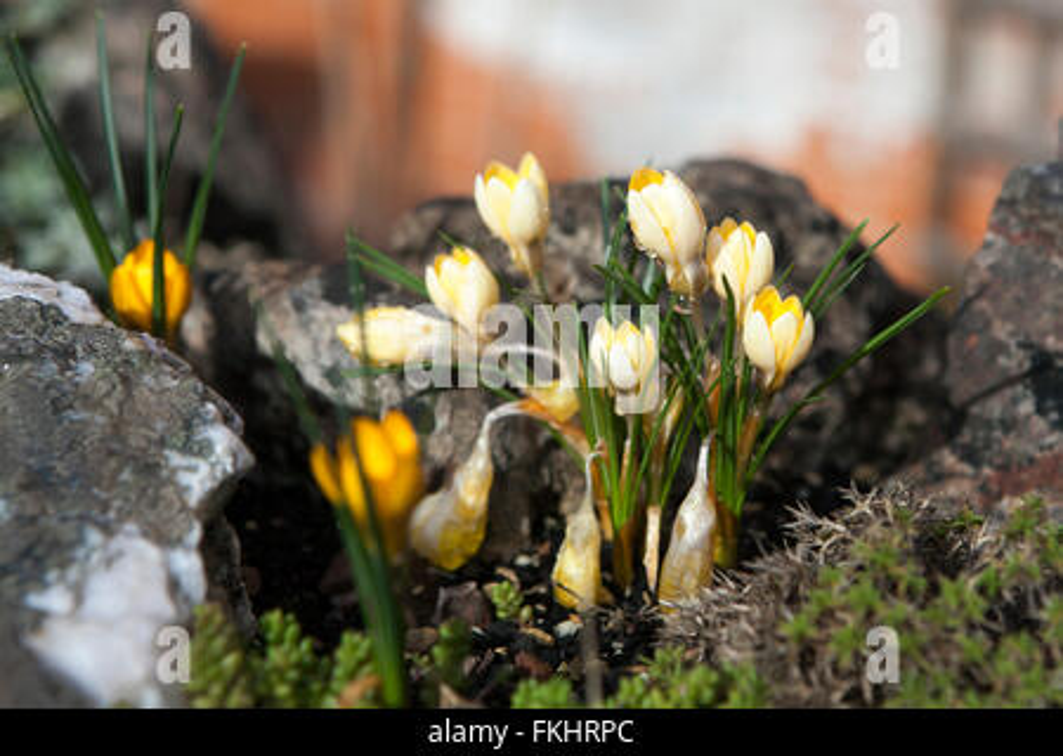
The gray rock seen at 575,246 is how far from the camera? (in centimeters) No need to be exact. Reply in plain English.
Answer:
Measured from the camera, the gray rock seen at 575,246 is 69 centimetres away.
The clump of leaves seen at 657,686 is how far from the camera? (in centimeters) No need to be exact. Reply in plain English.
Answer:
Measured from the camera, the clump of leaves seen at 657,686 is 53 centimetres away.
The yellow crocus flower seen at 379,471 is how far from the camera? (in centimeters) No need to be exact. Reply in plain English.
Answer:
Measured from the camera, the yellow crocus flower seen at 379,471 is 49 centimetres away.
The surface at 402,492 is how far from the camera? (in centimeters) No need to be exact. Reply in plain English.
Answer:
Measured from the camera, the surface at 402,492 is 49 centimetres away.
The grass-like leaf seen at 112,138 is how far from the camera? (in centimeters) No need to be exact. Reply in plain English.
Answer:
Measured from the camera, the grass-like leaf seen at 112,138 is 64 centimetres away.
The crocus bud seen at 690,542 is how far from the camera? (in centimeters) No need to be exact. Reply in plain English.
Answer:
Measured from the camera, the crocus bud seen at 690,542 is 56 centimetres away.
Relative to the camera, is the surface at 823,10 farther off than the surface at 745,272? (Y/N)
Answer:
Y
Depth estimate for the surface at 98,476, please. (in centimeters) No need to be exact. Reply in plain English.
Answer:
The surface at 98,476 lies at roughly 52 centimetres from the camera.
